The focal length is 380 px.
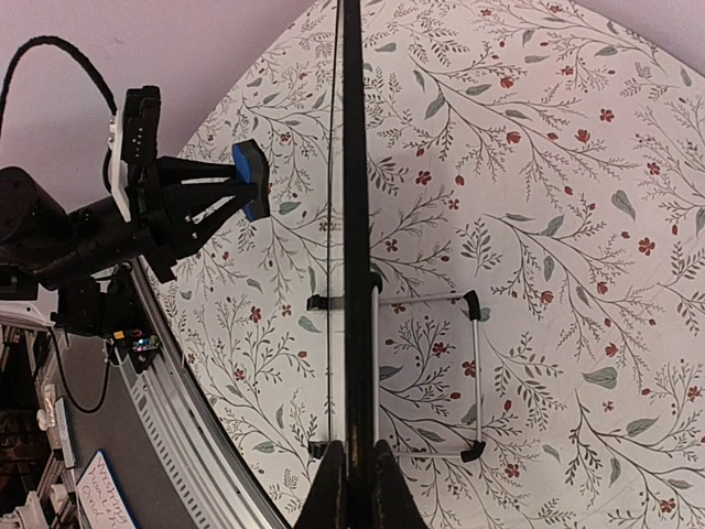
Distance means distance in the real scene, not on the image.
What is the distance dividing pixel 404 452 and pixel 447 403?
64 mm

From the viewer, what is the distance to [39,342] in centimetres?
74.2

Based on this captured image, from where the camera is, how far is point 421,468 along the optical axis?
1.037 ft

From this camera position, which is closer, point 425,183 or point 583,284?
point 583,284

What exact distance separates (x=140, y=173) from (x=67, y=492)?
84.5 cm

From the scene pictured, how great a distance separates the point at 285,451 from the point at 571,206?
0.391 metres

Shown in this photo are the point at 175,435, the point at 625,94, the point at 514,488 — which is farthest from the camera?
the point at 175,435

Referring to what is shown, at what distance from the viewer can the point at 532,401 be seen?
290 mm

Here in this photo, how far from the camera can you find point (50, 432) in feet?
2.105

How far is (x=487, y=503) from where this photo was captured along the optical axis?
282 mm

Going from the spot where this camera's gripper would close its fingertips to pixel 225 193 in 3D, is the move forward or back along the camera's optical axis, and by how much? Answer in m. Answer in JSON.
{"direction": "forward", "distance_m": 0.192}

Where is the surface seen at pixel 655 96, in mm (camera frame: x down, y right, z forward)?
(-178, 324, 285)

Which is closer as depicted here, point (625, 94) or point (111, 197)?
point (111, 197)

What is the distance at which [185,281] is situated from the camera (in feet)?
1.664

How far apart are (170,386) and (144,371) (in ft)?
0.233

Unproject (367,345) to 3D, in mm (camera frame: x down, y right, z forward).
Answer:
(17, 3, 76)

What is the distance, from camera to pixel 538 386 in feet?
0.955

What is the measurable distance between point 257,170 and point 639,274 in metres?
0.345

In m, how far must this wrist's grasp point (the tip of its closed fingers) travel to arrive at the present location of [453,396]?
0.255

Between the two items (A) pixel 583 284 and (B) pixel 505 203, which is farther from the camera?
(B) pixel 505 203

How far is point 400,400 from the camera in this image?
1.121 feet

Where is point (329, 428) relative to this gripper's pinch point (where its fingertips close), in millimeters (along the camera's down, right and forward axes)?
(119, -27, 271)

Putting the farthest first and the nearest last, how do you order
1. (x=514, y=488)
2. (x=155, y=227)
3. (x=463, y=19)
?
(x=463, y=19)
(x=514, y=488)
(x=155, y=227)

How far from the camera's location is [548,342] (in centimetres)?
29.6

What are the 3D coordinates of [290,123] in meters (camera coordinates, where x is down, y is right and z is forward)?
(-0.189, -0.088, 0.486)

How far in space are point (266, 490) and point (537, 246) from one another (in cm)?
39.8

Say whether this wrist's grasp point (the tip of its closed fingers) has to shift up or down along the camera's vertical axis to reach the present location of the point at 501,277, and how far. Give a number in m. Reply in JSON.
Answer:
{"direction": "up", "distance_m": 0.039}
